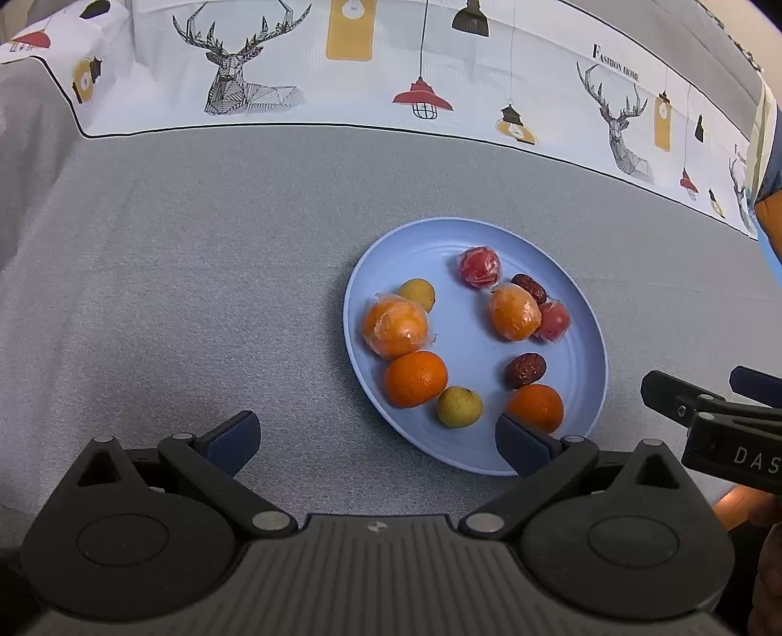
Query: How broad is the small round orange fruit @ (395, 329)?
Result: approximately 4 centimeters
Query: How broad is the red fruit @ (479, 263)?
Result: approximately 3 centimeters
Query: Find the depth of the small round orange fruit @ (395, 329).
Result: approximately 21 centimeters
